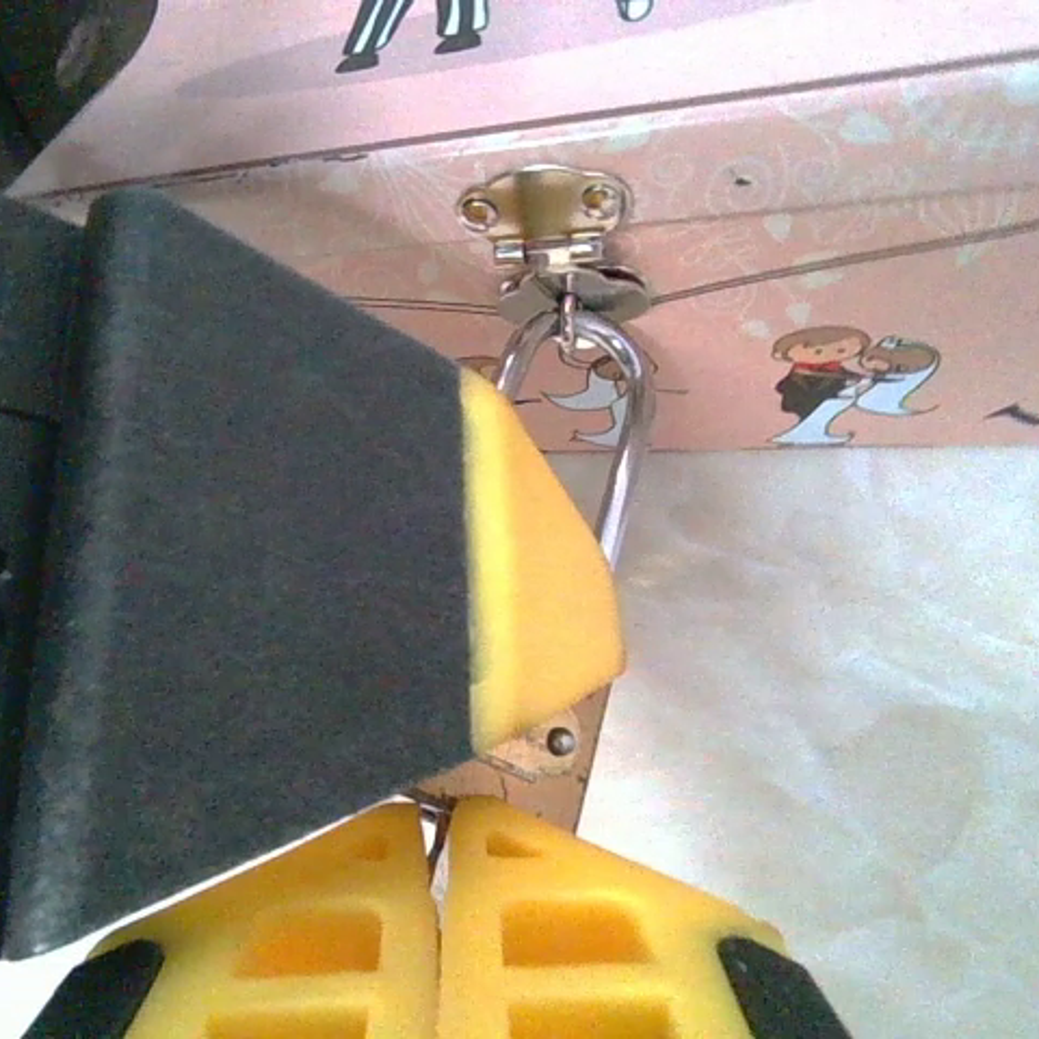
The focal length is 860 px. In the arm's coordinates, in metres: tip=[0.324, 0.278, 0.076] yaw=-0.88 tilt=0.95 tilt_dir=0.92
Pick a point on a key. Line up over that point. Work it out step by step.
Key: at (427, 806)
Where the gripper would land: (432, 850)
Error right in the image ≈ 0.002 m
Error up in the image ≈ 0.004 m
Image right, in the arm's axes = (cos(yaw), sin(yaw)) = (cos(-0.88), sin(-0.88)) = (0.637, -0.771)
Image up, in the arm's axes = (-sin(yaw), cos(yaw)) = (0.771, 0.637)
Move = error right * image right + error up * image up = 0.002 * (0.637, -0.771) + 0.004 * (0.771, 0.637) = (0.004, 0.001) m
Goal = tip + move = (0.324, 0.278) + (0.004, 0.001) = (0.328, 0.279) m
Length of the move = sqrt(0.004^2 + 0.001^2) = 0.004 m
Lined up already (within 0.02 m)? 0.004 < 0.02, so yes
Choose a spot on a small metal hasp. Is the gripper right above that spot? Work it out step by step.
Small metal hasp: at (544, 211)
Where the gripper would land: (432, 850)
Error right in the image ≈ 0.021 m
Error up in the image ≈ 0.075 m
Image right, in the arm's axes = (cos(yaw), sin(yaw)) = (cos(-0.88), sin(-0.88)) = (0.637, -0.771)
Image up, in the arm's axes = (-sin(yaw), cos(yaw)) = (0.771, 0.637)
Move = error right * image right + error up * image up = 0.021 * (0.637, -0.771) + 0.075 * (0.771, 0.637) = (0.071, 0.032) m
Goal = tip + move = (0.324, 0.278) + (0.071, 0.032) = (0.395, 0.310) m
Length of the move = sqrt(0.071^2 + 0.032^2) = 0.078 m
Lined up (within 0.02 m)? 0.078 >= 0.02, so no
